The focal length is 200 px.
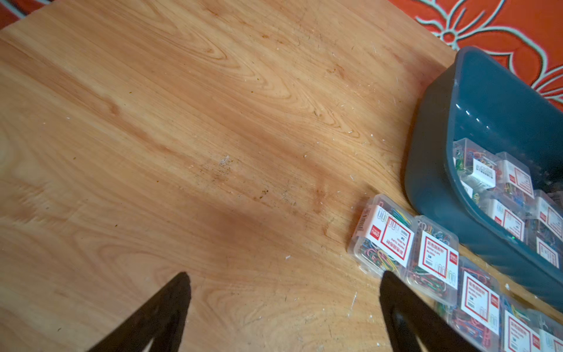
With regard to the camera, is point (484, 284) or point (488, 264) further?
point (488, 264)

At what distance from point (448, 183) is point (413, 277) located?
0.09 m

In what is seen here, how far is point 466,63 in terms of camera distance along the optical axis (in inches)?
11.04

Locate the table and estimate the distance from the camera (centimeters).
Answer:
(182,121), 19.4 centimeters

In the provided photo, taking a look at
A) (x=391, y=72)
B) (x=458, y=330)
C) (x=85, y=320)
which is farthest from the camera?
(x=391, y=72)

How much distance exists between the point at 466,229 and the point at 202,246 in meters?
0.25

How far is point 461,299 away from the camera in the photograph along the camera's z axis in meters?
0.19

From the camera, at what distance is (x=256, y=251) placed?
175 mm

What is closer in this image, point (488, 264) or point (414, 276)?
point (414, 276)

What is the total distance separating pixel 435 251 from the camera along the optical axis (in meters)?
0.20

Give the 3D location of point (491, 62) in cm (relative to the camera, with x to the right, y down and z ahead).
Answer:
(28.8, -14.1, 27.5)

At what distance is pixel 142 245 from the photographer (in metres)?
0.15

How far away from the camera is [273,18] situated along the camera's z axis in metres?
0.28

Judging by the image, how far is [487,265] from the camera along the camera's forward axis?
24.4 cm

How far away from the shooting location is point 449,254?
0.20 m

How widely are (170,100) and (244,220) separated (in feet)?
0.44

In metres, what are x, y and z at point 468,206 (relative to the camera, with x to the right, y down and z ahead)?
(0.157, 0.029, 0.169)

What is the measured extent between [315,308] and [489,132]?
390 millimetres
